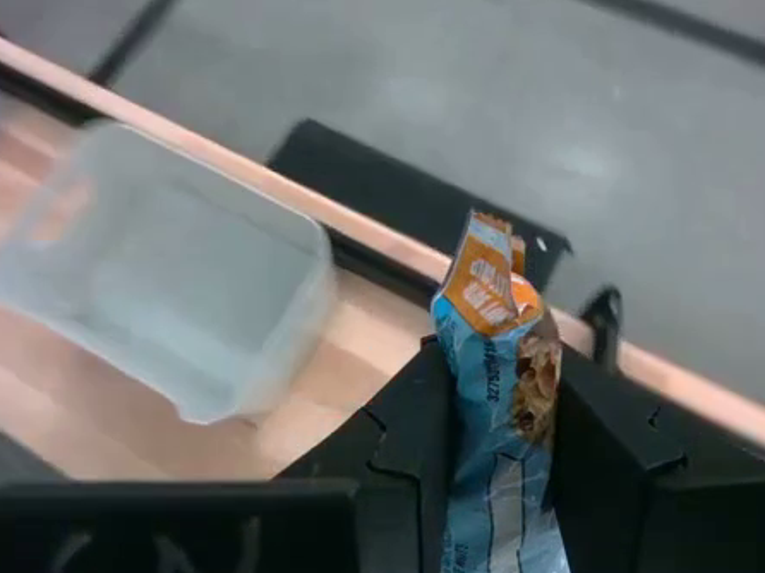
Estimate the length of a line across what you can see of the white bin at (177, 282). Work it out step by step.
Real size ≈ 20.7 cm
Edges: (40, 190), (308, 356)
Apparent size = √((308 − 40)² + (356 − 190)²) = 315 px
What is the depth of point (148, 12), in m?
1.591
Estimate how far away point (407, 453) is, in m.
0.063
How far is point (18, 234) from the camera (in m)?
0.356
